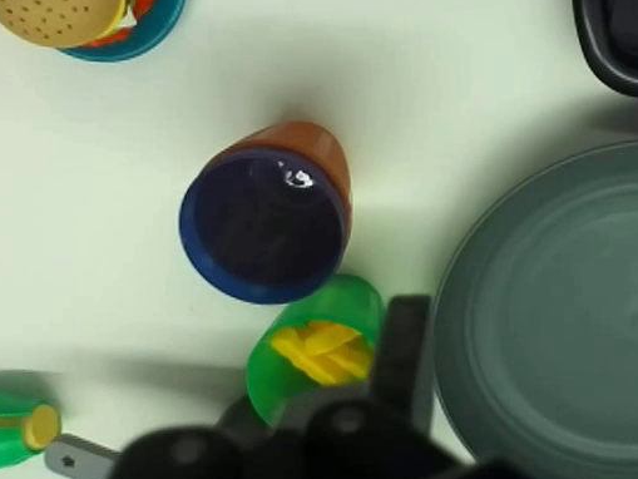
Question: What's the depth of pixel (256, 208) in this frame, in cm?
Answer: 44.9 centimetres

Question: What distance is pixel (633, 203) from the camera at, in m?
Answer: 0.493 metres

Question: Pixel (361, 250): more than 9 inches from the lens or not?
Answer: yes

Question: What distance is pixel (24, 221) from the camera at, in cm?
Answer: 57.0 centimetres

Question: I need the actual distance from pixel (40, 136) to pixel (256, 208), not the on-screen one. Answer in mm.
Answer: 162 millimetres

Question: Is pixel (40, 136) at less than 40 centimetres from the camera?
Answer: no

